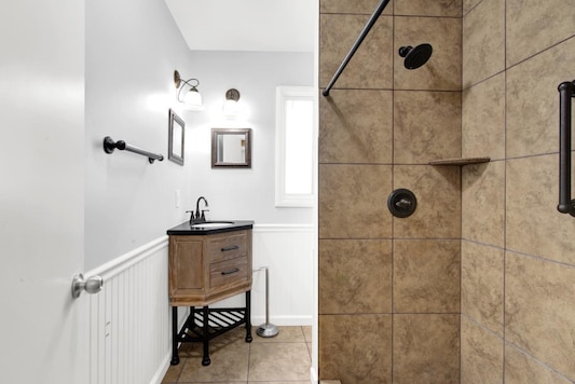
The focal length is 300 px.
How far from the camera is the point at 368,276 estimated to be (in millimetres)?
1706

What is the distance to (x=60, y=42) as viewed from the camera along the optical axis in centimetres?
64

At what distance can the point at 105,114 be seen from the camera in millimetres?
1174

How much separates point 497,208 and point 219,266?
5.41 ft

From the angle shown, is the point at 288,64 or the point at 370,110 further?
the point at 288,64

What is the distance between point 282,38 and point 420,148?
4.91 ft

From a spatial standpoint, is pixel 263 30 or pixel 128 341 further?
pixel 263 30

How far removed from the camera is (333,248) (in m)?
1.70

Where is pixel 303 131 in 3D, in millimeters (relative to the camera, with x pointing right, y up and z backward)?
(140, 568, -2773)

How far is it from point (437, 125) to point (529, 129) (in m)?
0.46

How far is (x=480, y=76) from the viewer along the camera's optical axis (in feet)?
5.24

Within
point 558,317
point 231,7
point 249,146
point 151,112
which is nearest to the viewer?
point 558,317

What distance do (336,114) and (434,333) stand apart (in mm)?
1339

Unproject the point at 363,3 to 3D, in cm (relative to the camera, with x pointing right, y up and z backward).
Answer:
(42, 106, -170)

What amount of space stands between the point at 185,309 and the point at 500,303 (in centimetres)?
212

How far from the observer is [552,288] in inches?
47.9

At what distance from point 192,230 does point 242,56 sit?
1650mm

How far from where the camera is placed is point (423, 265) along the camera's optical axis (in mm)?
1725

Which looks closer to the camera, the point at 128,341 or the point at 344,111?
the point at 128,341

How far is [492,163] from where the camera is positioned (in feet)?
4.96

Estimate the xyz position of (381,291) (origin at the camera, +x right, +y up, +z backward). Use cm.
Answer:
(52, -56, -171)

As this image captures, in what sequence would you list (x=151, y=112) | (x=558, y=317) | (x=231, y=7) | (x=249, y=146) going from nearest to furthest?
1. (x=558, y=317)
2. (x=151, y=112)
3. (x=231, y=7)
4. (x=249, y=146)

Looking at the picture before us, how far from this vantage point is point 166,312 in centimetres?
196
